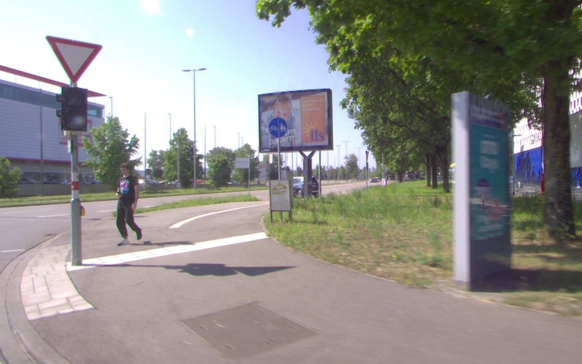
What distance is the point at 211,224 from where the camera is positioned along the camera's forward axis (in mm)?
12270

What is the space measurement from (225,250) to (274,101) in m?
13.2

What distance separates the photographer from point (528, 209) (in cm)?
1449

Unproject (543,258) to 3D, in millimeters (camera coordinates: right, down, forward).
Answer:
(4236, 1238, 6450)

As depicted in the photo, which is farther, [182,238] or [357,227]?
[357,227]

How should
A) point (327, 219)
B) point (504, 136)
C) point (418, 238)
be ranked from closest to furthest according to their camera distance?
point (504, 136), point (418, 238), point (327, 219)

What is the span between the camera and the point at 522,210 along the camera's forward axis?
14409 millimetres

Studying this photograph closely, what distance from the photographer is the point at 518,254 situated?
7.02 metres

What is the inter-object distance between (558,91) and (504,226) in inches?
159

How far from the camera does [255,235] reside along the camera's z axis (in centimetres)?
975

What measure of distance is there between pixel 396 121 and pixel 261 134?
19317 mm

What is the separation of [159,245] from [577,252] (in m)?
8.35

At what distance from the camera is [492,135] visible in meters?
5.33

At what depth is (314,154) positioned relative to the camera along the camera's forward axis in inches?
788

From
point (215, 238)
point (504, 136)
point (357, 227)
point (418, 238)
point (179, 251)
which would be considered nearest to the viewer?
point (504, 136)

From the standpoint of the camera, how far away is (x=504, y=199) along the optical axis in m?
5.54

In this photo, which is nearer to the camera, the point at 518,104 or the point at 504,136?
the point at 504,136

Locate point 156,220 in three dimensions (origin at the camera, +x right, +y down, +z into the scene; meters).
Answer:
(-4.41, 1.22, 13.89)

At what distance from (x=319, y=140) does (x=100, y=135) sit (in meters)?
45.7

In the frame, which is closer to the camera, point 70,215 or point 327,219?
point 327,219

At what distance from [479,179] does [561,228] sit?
13.5 feet

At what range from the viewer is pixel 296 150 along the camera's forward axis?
19.8 metres

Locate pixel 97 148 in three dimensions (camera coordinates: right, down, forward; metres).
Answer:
(-25.83, -4.32, 57.36)
